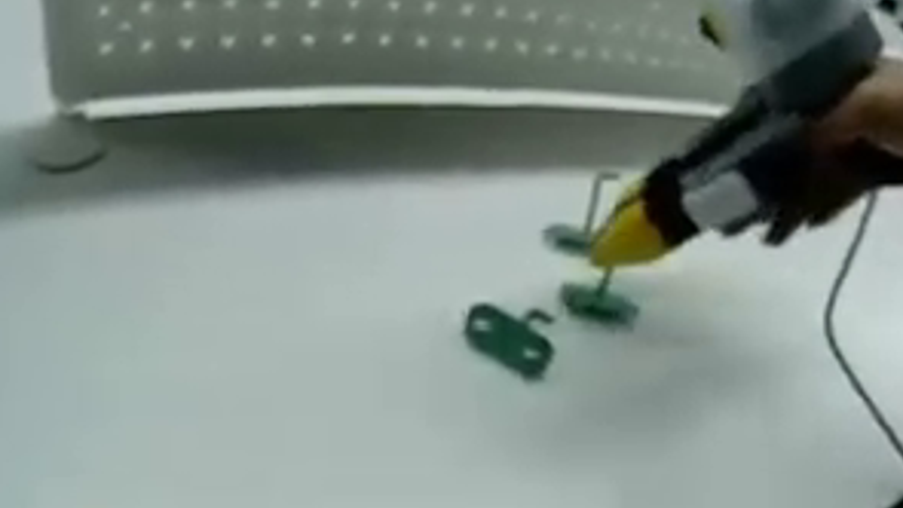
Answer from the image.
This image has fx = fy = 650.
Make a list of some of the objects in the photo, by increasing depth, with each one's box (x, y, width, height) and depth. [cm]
- green plastic hook: [462, 303, 92, 76], 30.1 cm
- green plastic hook: [560, 269, 80, 58], 34.4 cm
- green plastic hook: [545, 171, 73, 86], 38.0 cm

